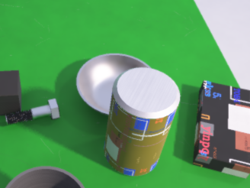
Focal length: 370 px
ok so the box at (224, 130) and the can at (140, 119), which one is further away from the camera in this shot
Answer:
The box
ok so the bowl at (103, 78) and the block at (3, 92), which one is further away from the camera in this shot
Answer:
The bowl
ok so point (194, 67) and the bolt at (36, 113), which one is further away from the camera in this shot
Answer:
Point (194, 67)
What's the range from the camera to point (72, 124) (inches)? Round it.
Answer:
About 19 in
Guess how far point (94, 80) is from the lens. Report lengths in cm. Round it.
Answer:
About 53 cm
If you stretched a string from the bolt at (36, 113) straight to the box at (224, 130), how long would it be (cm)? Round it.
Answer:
About 23 cm
